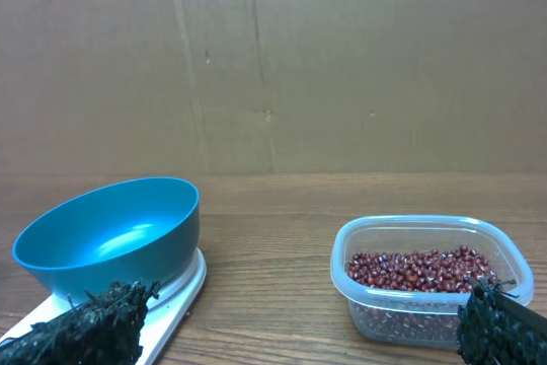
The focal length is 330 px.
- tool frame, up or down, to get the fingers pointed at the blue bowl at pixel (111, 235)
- down
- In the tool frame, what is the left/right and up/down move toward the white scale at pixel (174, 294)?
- left 5.3 inches / down 6.7 inches
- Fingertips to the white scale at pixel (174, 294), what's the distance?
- 11.1 inches
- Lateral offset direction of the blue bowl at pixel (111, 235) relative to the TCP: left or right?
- left
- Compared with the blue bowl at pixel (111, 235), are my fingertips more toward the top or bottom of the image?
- bottom
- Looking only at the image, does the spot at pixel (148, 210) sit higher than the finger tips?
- yes
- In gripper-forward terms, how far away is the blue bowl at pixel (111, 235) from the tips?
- 10.1 inches
